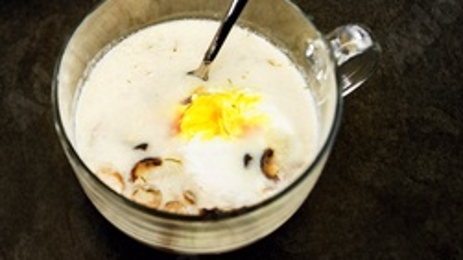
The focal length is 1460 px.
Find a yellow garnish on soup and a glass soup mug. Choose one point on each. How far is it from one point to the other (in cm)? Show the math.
Yellow garnish on soup: at (220, 115), depth ≈ 60.5 cm
Glass soup mug: at (259, 17), depth ≈ 63.5 cm
Gap across the image ≈ 4.5 cm
Depth gap = 63.5 − 60.5 = 3.0 cm
Total distance = √(gap across the image² + depth gap²) = √(4.5² + 3.0²) = 5.4 cm
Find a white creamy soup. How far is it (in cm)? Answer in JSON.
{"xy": [196, 118], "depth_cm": 60.5}
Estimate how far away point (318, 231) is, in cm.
62.2
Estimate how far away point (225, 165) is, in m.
0.592
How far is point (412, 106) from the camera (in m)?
0.656
